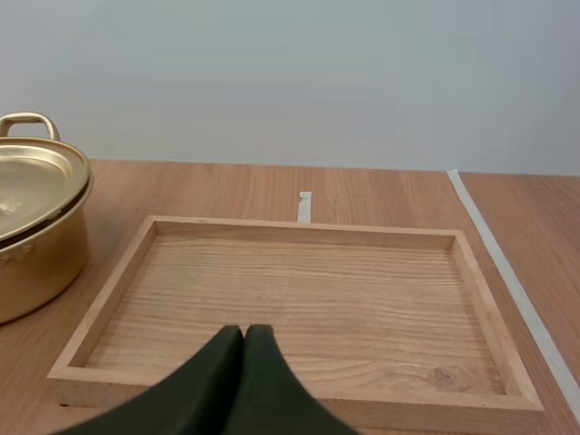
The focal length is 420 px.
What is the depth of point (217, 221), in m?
0.35
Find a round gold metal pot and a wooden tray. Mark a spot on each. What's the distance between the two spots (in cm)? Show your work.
Round gold metal pot: pixel (11, 275), depth ≈ 26.0 cm
Wooden tray: pixel (391, 331), depth ≈ 27.4 cm
Difference across the image ≈ 24.2 cm
Depth difference = 27.4 - 26.0 = 1.4 cm
Total distance = √(difference across the image² + depth difference²) = √(24.2² + 1.4²) = 24.2 cm
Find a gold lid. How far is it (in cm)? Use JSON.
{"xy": [33, 177], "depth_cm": 30.9}
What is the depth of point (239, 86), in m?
0.43
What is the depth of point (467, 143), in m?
0.46
